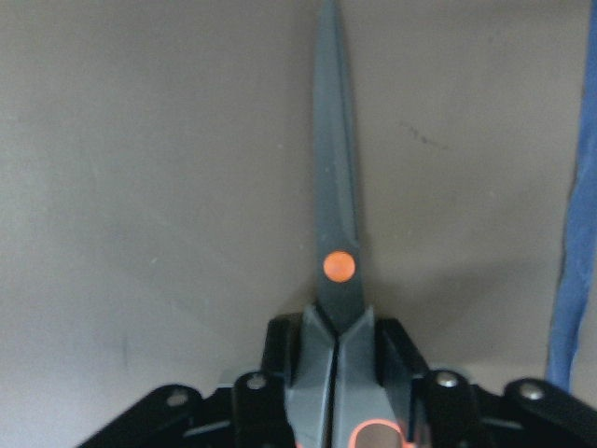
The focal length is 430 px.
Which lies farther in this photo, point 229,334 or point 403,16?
point 229,334

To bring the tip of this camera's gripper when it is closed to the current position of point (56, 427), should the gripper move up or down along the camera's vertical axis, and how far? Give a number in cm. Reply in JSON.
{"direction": "down", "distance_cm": 1.9}

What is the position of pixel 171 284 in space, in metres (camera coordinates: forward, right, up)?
(0.150, -0.046, -0.021)

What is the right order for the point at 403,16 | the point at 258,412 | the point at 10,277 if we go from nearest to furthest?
1. the point at 258,412
2. the point at 403,16
3. the point at 10,277

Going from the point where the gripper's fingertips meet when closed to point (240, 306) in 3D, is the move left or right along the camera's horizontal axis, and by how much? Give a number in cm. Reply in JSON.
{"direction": "left", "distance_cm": 3.4}

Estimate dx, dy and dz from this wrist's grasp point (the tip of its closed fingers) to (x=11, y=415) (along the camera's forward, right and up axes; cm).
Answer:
(0.3, -12.3, -1.5)

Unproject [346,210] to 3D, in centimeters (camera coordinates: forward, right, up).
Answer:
(13.9, 1.4, 0.4)

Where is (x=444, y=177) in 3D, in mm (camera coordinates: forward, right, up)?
(139, 46, 15)

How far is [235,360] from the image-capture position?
0.508 ft

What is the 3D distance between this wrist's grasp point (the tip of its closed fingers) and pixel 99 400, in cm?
8.8

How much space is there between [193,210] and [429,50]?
0.090m

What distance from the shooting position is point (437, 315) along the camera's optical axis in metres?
0.148

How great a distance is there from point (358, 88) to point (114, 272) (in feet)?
0.338

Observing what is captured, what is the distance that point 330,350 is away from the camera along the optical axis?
0.140 meters

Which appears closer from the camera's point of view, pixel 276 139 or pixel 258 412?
pixel 258 412

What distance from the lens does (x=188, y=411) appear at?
0.104 metres

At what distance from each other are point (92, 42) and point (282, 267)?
0.094 meters

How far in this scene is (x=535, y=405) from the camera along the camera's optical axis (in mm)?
101

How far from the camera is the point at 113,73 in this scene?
137 mm

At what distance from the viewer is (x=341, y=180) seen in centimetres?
13.7

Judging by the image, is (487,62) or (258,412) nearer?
(258,412)

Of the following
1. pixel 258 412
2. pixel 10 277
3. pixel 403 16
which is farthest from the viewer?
pixel 10 277

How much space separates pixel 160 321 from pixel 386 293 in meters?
0.080

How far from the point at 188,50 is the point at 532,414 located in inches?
5.38

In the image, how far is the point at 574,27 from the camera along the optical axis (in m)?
0.129

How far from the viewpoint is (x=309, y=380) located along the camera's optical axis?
14.1 centimetres

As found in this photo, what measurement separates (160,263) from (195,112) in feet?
0.172
